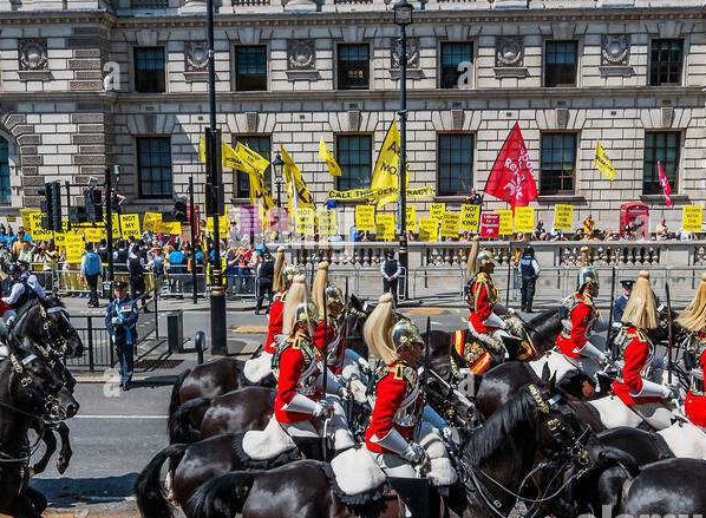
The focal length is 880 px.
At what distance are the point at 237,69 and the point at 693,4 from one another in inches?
769

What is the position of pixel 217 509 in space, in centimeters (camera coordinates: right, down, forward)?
(-118, 217, 752)

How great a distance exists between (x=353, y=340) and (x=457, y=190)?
93.5 ft

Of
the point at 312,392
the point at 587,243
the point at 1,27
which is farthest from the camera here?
the point at 1,27

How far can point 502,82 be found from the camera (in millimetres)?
39064

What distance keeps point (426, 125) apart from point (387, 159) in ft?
27.0

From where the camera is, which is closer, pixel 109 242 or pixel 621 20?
pixel 109 242

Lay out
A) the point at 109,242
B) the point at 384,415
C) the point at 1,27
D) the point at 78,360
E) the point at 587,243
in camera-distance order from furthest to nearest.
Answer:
the point at 1,27 → the point at 587,243 → the point at 109,242 → the point at 78,360 → the point at 384,415

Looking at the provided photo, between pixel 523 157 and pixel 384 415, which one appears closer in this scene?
pixel 384 415

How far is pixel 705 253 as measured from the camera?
101 feet

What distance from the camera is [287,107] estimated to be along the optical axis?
39.3m

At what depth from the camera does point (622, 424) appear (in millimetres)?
10049

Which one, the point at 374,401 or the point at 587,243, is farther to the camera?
the point at 587,243

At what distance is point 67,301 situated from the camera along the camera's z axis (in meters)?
28.7

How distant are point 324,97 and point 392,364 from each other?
32837 mm

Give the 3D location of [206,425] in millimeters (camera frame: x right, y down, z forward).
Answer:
(-1762, 1988, 10375)

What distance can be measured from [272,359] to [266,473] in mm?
3625

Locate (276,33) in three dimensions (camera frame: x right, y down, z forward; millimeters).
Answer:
(-3383, -9817, 38706)

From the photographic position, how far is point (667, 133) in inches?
1572

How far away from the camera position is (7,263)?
24.3 metres

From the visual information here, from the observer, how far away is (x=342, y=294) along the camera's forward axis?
11.6m

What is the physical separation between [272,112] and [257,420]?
3048 centimetres

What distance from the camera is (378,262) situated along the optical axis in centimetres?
3024
